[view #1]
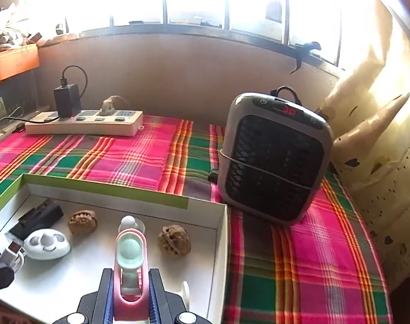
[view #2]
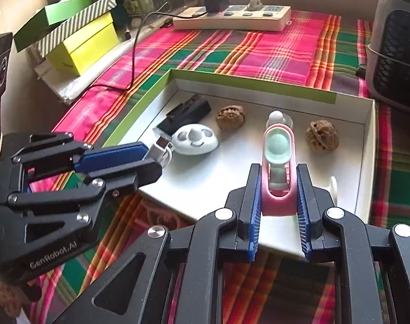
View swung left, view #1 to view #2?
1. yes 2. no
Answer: 1.
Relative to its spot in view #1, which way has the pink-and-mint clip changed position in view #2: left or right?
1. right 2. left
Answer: 1.
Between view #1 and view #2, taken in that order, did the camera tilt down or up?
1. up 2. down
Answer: 2.
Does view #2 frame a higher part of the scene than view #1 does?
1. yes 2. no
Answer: 2.
